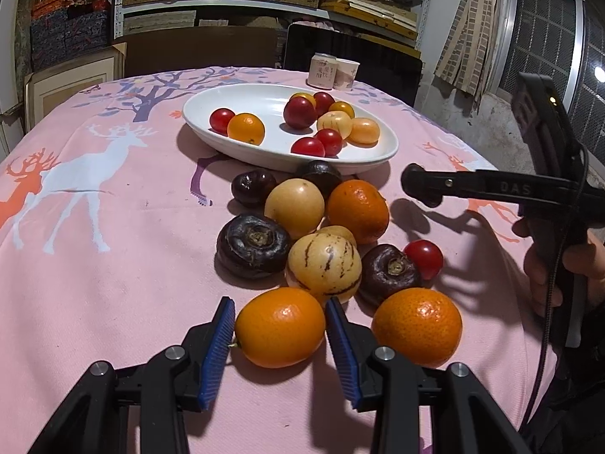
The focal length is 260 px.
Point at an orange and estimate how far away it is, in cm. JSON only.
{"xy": [280, 327], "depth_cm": 9.7}
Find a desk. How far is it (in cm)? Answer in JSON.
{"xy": [113, 257], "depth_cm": 14.1}
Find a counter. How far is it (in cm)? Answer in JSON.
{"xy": [92, 283], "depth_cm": 12.4}
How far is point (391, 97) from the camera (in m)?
0.600
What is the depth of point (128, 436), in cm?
7.3
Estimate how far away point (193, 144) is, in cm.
25.4
